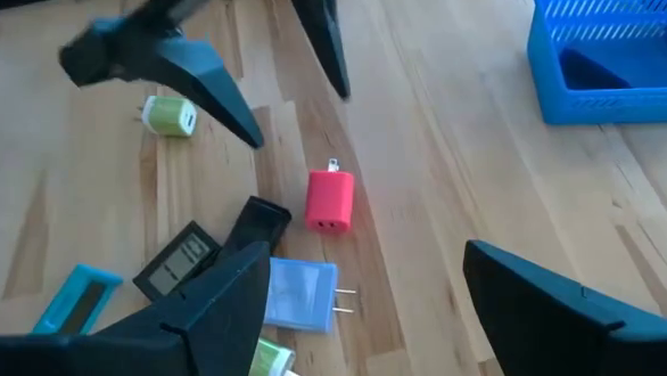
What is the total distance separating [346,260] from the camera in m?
0.28

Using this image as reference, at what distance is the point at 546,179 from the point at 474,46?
0.495 feet

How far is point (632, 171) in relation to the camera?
0.967 feet

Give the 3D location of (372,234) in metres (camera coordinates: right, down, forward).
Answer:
(0.031, 0.036, 0.292)

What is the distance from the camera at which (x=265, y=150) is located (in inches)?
13.04

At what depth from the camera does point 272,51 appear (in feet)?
1.24

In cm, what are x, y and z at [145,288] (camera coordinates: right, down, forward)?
(-14.0, 7.5, 27.5)

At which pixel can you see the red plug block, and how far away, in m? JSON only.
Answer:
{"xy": [330, 201], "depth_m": 0.270}

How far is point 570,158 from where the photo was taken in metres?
0.30

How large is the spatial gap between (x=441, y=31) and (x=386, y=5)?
67mm

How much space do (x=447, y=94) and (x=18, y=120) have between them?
419mm

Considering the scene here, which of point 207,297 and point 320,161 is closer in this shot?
point 207,297

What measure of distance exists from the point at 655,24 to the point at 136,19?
42.4cm

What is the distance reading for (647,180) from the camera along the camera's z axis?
29.1 cm

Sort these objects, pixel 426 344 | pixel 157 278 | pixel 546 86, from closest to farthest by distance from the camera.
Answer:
pixel 426 344 → pixel 157 278 → pixel 546 86

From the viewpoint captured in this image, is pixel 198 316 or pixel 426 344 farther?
pixel 426 344

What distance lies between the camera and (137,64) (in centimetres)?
19.0

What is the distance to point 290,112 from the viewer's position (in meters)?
0.35
